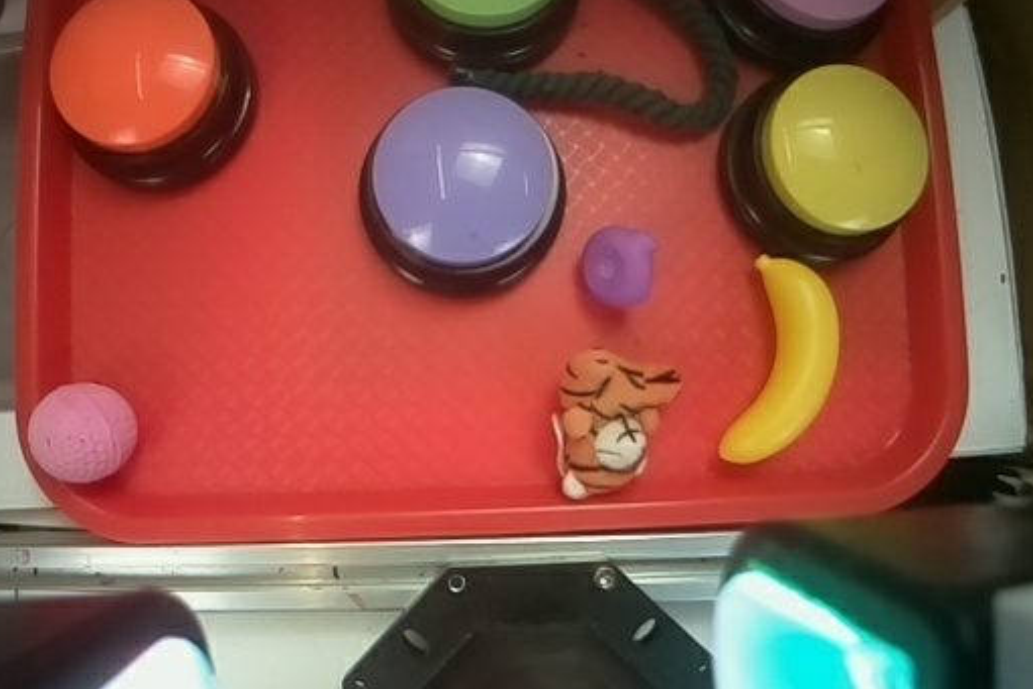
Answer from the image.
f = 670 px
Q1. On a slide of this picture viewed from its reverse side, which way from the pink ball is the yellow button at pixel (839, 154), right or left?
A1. Left.

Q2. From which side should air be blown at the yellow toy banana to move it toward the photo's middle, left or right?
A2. Right.

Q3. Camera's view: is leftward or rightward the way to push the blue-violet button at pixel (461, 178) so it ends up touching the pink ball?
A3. Leftward.

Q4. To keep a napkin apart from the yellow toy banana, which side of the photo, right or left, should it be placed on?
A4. Left.

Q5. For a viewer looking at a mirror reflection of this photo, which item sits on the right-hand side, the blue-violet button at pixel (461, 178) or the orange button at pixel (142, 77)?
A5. The orange button.

